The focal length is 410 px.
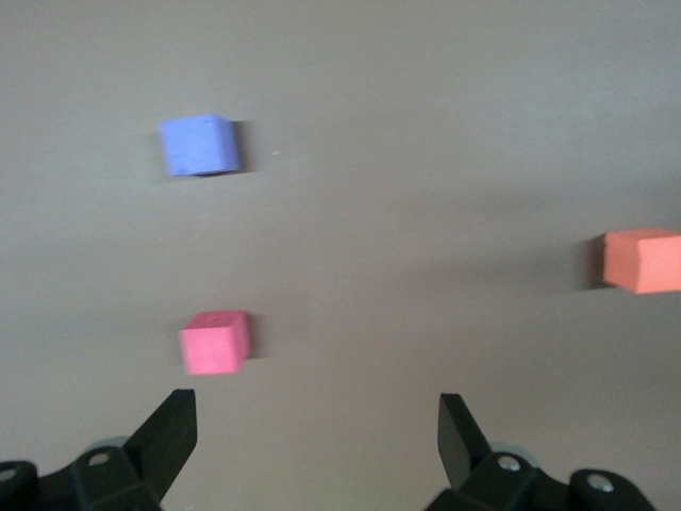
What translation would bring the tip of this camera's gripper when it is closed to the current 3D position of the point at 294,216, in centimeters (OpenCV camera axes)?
(-5.1, -11.6, 34.9)

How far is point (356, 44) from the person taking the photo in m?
0.468

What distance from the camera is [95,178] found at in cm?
50.9

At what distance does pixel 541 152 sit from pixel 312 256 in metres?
0.303

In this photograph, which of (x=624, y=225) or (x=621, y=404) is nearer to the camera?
(x=624, y=225)

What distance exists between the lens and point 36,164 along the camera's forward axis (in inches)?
19.94

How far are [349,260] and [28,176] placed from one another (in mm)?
415

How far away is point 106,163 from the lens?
505 millimetres

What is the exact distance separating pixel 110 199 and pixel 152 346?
201mm

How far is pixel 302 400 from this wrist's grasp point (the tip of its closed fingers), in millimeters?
428

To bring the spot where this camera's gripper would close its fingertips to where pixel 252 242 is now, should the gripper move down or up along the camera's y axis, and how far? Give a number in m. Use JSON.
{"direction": "up", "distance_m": 0.085}

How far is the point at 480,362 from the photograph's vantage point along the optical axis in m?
0.550

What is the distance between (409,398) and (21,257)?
54.6 centimetres

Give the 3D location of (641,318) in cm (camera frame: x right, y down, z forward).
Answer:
(38.7, 7.6, 53.2)

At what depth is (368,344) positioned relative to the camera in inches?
21.58

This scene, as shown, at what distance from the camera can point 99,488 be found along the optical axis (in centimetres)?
9.0

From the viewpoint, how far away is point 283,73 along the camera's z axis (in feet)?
1.565

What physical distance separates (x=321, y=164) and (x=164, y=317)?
291 millimetres

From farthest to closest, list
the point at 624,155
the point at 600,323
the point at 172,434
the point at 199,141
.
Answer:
the point at 600,323, the point at 624,155, the point at 199,141, the point at 172,434

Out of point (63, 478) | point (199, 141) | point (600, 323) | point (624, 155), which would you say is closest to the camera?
point (63, 478)

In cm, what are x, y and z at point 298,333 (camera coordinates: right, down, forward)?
(-6.0, 9.8, 54.7)

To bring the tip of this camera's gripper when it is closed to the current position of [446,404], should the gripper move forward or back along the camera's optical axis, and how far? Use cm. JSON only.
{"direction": "back", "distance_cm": 2.1}

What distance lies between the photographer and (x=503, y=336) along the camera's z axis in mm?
541

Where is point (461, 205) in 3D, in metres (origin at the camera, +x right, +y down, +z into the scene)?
(0.144, -0.066, 0.505)

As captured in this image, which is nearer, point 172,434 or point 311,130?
point 172,434

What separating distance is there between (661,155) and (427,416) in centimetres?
43.8

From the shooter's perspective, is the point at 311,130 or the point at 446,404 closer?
the point at 446,404
